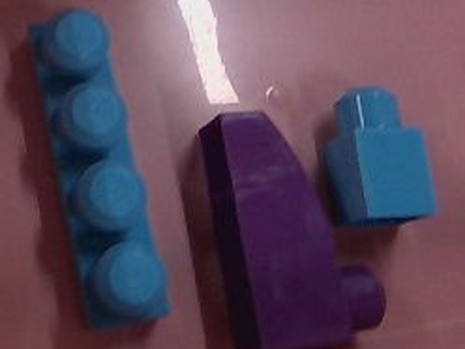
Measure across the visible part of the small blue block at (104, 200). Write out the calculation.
Actual size ≈ 12.1 cm
Edges: (63, 14), (132, 324)
Size in pixels = √((132 - 63)² + (324 - 14)²) = 318 px
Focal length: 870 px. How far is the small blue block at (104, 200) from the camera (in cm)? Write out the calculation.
Depth = focal length · actual size / size in pixels = 870 · 12.1 / 318 = 33.1 cm
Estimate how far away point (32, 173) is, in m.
0.36
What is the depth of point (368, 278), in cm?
34.7
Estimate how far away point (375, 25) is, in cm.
41.6
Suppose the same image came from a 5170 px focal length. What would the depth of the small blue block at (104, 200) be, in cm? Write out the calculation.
Depth = focal length · actual size / size in pixels = 5170 · 12.1 / 318 = 196.7 cm
